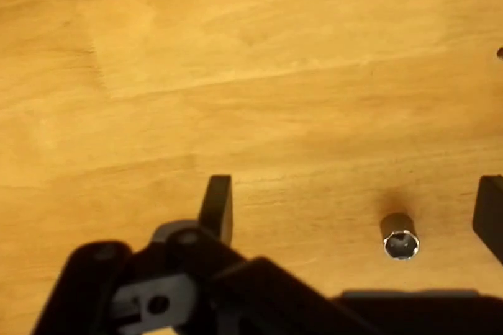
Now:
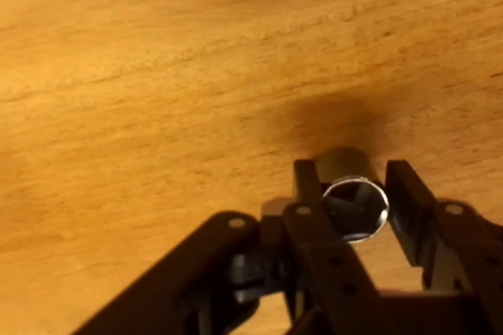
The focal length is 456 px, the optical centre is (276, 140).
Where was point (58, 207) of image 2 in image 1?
[246, 236]
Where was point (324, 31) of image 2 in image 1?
[387, 169]
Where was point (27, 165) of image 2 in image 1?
[235, 214]
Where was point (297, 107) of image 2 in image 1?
[371, 201]
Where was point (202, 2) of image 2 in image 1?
[332, 152]
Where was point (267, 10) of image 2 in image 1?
[362, 158]
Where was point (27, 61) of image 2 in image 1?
[247, 168]
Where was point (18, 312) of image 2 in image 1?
hidden
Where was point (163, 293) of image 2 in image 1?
on the gripper
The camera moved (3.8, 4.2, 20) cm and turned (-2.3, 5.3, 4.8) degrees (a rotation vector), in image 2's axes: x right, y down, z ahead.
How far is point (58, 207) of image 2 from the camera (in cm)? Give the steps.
In image 1: (246, 236)
Lens distortion: small
Corrected for the turn = (246, 236) rotated by (2.3, -5.3, -4.8) degrees = (211, 222)
Parallax in x = 211 - 58 = 153 px
Pixels from centre = 211 - 276 = -65 px
Depth = (focal length * move right - pixels from centre * move ahead) / parallax = (456 * 3.8 - (-65) * 20) / 153 = (1732.8 - (-1300)) / 153 = 3032.8 / 153 = 19.8 cm
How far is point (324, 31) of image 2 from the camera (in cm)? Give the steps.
In image 1: (387, 169)
Lens distortion: small
Corrected for the turn = (387, 169) rotated by (2.3, -5.3, -4.8) degrees = (344, 143)
Parallax in y = 143 - 31 = 112 px
Pixels from centre = 143 - 140 = 3 px
Depth = (focal length * move down - pixels from centre * move ahead) / parallax = (456 * 4.2 - 3 * 20) / 112 = (1915.2 - 60) / 112 = 1855.2 / 112 = 16.6 cm
